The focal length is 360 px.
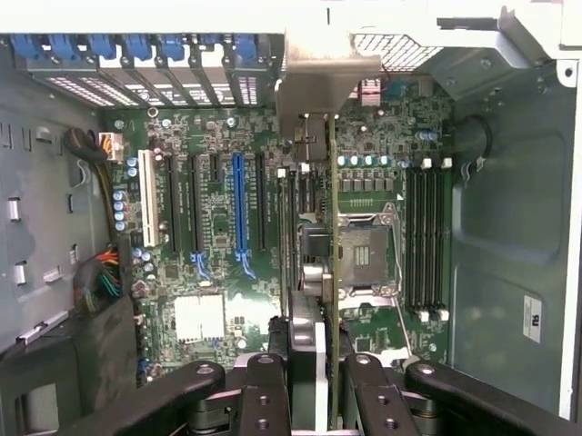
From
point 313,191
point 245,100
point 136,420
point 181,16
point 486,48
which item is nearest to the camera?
point 136,420

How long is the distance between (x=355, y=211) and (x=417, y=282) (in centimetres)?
9.6

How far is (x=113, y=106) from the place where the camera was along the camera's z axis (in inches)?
12.21

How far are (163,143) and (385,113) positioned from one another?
0.683 ft

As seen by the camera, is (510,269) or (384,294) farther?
(384,294)

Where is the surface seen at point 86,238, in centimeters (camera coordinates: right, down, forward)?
(-16.7, 1.3, 29.2)

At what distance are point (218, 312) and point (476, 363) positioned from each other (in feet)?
0.785

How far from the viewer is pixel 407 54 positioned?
10.01 inches

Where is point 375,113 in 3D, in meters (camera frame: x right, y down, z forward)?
(0.080, -0.102, 0.337)

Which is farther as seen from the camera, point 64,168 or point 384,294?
point 384,294

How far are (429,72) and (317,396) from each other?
27.2cm

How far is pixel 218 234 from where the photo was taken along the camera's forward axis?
0.336 meters

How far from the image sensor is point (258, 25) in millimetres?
179

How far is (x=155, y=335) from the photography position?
13.37 inches

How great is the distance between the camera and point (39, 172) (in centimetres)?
23.3

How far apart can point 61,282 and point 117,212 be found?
3.43 inches

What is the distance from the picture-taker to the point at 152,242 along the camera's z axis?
1.050 ft

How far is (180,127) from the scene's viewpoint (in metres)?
0.326

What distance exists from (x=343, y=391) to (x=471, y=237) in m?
0.263

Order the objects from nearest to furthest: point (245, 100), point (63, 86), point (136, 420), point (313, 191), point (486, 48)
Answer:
point (136, 420), point (486, 48), point (63, 86), point (245, 100), point (313, 191)

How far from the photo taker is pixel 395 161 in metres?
0.343

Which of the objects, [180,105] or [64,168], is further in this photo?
[180,105]

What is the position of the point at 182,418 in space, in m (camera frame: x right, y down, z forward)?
(-0.027, 0.050, 0.090)
